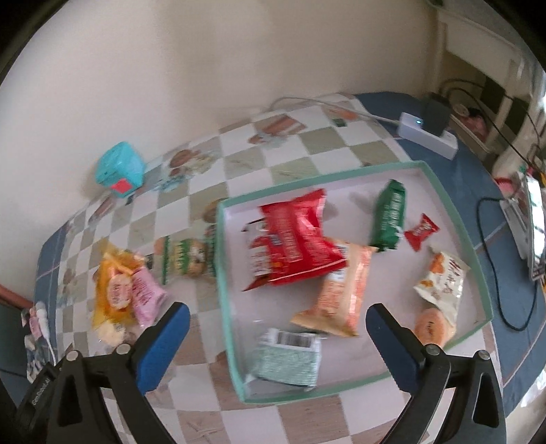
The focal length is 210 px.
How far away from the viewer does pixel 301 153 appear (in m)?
0.311

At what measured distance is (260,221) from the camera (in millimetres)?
233

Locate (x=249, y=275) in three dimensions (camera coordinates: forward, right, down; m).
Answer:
(0.229, -0.026, 0.059)

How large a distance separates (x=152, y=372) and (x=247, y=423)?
0.177 m

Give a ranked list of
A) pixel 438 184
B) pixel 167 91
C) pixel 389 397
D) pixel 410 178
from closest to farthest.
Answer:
pixel 389 397 → pixel 438 184 → pixel 410 178 → pixel 167 91

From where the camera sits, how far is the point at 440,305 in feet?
0.468

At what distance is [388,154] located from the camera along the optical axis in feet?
0.922

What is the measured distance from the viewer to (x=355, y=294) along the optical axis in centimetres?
16.9

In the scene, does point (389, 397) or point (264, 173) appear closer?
point (389, 397)

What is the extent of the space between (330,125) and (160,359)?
38.1 centimetres

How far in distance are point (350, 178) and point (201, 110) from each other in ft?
0.973

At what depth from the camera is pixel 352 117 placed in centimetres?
33.8

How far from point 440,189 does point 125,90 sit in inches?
20.35

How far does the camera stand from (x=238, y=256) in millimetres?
242

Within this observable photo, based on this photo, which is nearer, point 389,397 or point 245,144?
point 389,397

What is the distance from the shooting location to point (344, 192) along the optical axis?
259 mm

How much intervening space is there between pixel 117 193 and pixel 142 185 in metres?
0.058

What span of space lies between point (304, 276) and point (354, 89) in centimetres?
42.3

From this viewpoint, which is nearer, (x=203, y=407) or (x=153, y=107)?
(x=203, y=407)

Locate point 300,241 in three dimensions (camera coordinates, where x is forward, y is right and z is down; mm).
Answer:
(177, 23, 16)

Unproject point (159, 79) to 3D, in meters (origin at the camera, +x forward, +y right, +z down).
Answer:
(0.270, -0.196, -0.253)

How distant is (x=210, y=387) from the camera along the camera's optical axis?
173 mm

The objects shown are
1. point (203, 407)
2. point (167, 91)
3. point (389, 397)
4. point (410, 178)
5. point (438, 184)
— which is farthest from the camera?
point (167, 91)
